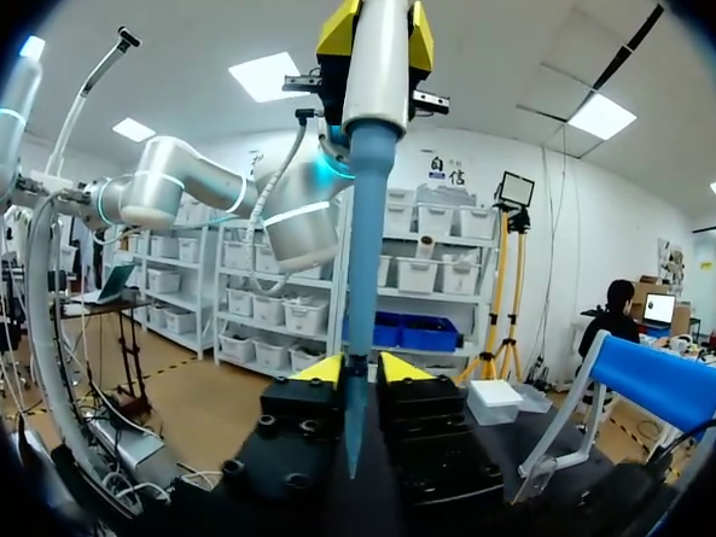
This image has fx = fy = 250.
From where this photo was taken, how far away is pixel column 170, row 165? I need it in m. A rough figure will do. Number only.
0.4
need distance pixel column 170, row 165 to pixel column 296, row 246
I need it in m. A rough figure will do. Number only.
0.3
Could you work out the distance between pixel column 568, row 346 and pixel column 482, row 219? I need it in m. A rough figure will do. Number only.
1.9
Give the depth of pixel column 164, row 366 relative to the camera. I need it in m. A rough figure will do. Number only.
1.7
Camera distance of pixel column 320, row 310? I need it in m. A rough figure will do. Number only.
1.9
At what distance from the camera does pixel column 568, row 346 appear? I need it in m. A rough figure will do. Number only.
2.0
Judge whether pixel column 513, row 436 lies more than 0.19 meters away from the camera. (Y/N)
Y
